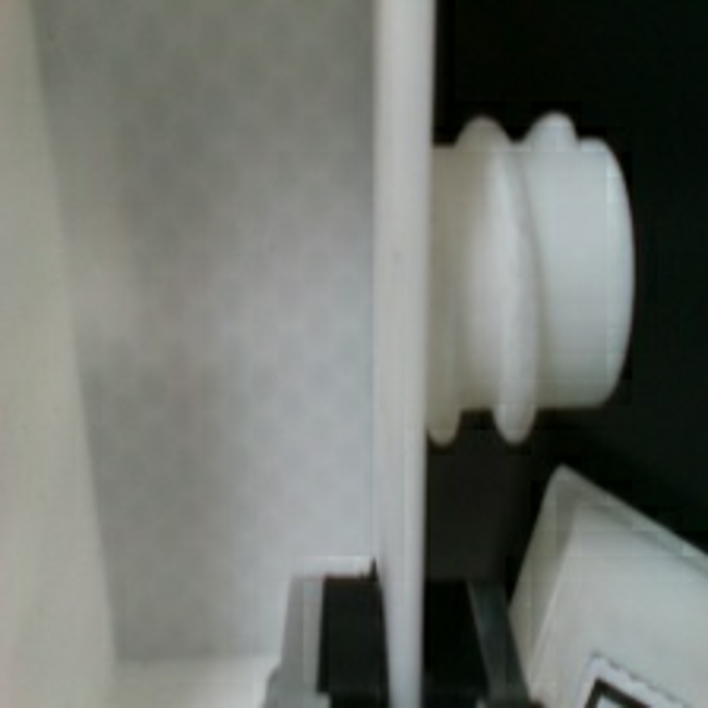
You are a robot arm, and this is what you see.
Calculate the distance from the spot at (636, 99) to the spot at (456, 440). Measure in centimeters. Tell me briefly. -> About 5.2 centimetres.
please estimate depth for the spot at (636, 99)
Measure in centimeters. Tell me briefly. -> 9.8 centimetres.
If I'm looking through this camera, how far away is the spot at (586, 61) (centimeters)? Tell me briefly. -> Maybe 9.7 centimetres.
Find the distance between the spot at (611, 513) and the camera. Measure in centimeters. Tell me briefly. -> 10.7 centimetres from the camera.
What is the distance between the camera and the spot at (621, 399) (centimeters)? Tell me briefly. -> Depth: 11.0 centimetres.
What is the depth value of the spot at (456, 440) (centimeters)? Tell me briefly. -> Close to 11.0 centimetres.
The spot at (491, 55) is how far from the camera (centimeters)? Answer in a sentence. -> The spot at (491, 55) sits about 9.7 centimetres away.
